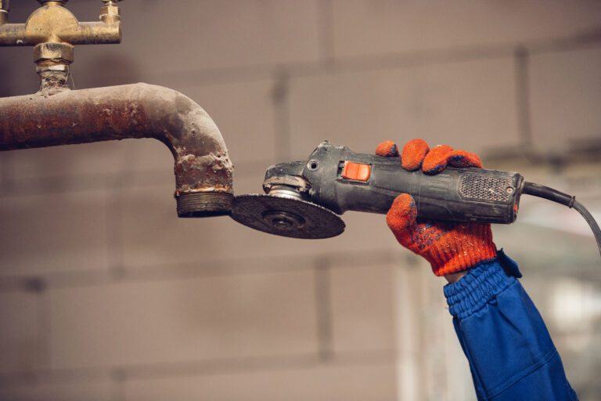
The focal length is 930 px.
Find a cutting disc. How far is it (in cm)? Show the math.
Location: (286, 216)
Endpoints: (232, 207), (343, 227)
Size in the image = √((343 − 232)² + (227 − 207)²) = 113 px
Real size ≈ 12.2 cm
Distance = focal length × real size / size in the image = 930 × 12.2 / 113 = 100.4 cm
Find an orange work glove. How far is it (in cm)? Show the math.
Location: (435, 233)
Endpoints: (407, 142), (460, 271)
Size in the image = √((460 − 407)² + (271 − 142)²) = 139 px
Real size ≈ 15.5 cm
Distance = focal length × real size / size in the image = 930 × 15.5 / 139 = 103.7 cm
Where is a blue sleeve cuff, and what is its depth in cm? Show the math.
Location: (480, 285)
Endpoints: (448, 308), (514, 261)
Size in the image = √((514 − 448)² + (308 − 261)²) = 81 px
Real size ≈ 9.1 cm
Distance = focal length × real size / size in the image = 930 × 9.1 / 81 = 104.5 cm
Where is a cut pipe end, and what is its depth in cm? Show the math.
Location: (204, 204)
Endpoints: (178, 205), (231, 203)
Size in the image = √((231 − 178)² + (205 − 203)²) = 53 px
Real size ≈ 5.7 cm
Distance = focal length × real size / size in the image = 930 × 5.7 / 53 = 100.0 cm
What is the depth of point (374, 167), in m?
1.02
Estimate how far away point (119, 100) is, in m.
1.02
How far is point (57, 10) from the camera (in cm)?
104.4
